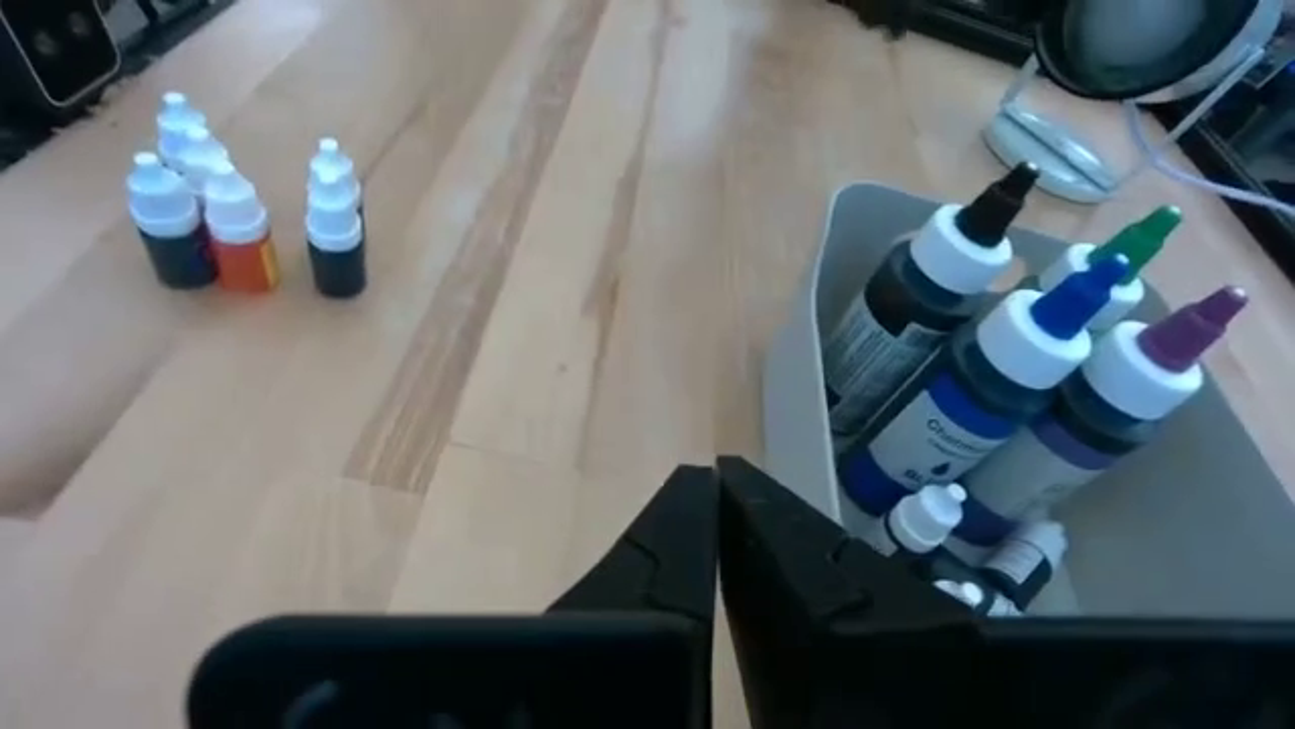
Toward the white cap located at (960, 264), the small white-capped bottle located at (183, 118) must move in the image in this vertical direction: down.
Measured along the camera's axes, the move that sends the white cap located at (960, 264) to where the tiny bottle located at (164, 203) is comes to 25cm to the left, 2cm up and 1cm forward.
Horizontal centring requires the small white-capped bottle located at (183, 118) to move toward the right.
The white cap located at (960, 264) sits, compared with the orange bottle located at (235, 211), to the right in the photo.
